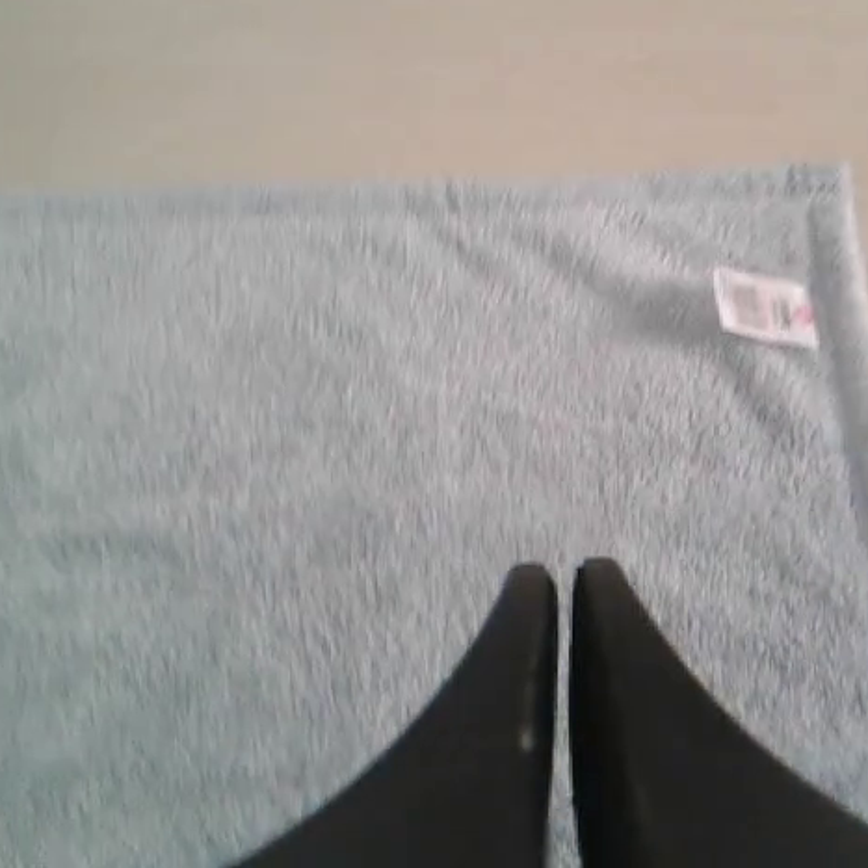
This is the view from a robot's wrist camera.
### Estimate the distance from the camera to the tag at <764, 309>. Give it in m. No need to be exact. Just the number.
0.38

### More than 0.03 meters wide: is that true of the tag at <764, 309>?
Yes

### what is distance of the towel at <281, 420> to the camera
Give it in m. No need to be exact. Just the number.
0.37

